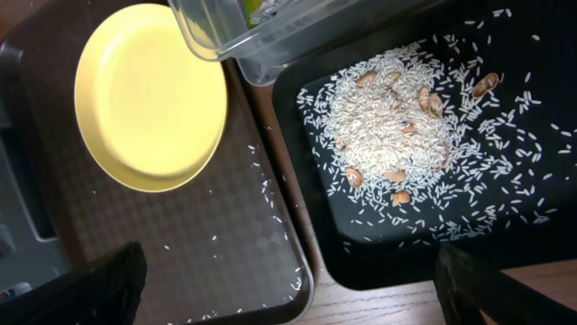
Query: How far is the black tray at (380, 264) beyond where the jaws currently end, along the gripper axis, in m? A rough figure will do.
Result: 0.12 m.
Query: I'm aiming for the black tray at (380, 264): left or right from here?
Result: Right.
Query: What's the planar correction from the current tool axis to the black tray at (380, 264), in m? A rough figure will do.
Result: Right 0.08 m; down 0.12 m.
